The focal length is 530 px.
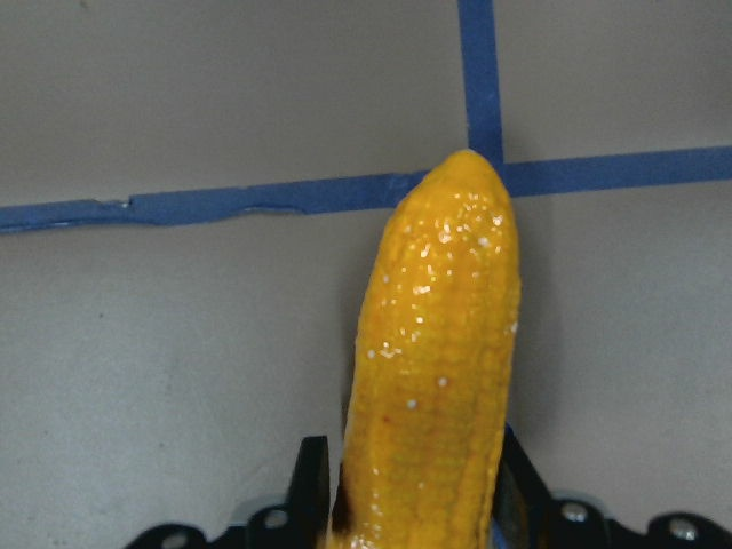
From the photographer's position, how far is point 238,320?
0.522 ft

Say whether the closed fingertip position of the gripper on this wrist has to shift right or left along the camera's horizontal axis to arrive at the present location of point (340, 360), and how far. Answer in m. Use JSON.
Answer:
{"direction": "left", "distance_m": 0.021}

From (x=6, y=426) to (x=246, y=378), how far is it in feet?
0.251

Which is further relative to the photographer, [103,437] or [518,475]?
[103,437]

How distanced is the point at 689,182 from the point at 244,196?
0.428 ft

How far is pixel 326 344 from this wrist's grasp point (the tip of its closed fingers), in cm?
4.5

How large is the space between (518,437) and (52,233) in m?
0.153

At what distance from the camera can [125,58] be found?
0.150 meters

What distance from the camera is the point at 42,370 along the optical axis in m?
0.160

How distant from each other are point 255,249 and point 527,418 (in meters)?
0.097

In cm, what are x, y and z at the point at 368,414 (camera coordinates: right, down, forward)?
(-0.1, 3.5, 12.8)

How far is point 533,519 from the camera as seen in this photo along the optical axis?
4.58 inches

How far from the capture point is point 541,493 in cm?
12.2

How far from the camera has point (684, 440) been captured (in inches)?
6.42

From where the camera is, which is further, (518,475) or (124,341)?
(124,341)

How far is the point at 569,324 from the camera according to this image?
158mm

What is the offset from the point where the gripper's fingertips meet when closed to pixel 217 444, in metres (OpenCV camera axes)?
(-0.059, -0.006, 0.004)

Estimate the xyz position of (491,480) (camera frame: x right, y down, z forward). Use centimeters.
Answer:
(2.9, 5.2, 13.0)

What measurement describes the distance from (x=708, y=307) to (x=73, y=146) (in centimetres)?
19.4

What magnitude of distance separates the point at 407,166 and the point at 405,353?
0.058 meters

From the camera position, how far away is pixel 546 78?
0.151 metres

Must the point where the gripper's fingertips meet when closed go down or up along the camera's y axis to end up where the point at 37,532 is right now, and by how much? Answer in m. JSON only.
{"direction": "down", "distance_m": 0.023}

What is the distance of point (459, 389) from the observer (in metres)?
0.124

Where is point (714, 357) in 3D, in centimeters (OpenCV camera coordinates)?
(10.4, 2.6, 16.0)
